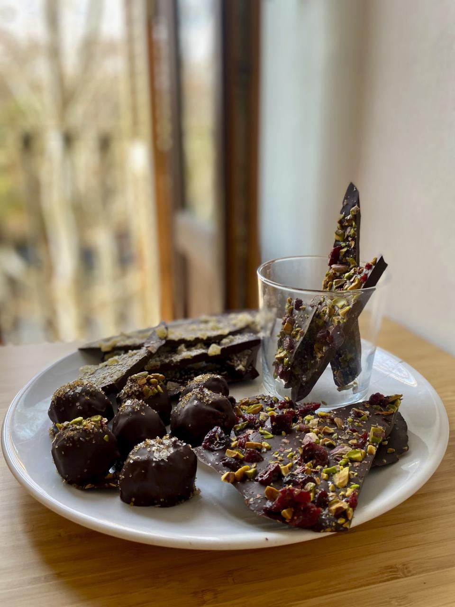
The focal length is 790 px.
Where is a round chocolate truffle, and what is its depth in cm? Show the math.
Pixel: (158, 473)
Edge pixels: (120, 493), (194, 455)
Size in pixels = √((194 - 120)² + (493 - 455)²) = 83 px
Physical size ≈ 3.5 cm
Depth = focal length × physical size / size in pixels = 790 × 3.5 / 83 = 33.3 cm
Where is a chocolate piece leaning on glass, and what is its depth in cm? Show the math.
Pixel: (302, 458)
Edge pixels: (200, 460), (389, 431)
Size in pixels = √((389 - 200)² + (460 - 431)²) = 191 px
Physical size ≈ 8.3 cm
Depth = focal length × physical size / size in pixels = 790 × 8.3 / 191 = 34.3 cm
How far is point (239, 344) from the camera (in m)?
0.460
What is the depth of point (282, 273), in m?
0.474
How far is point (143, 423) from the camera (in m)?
0.363
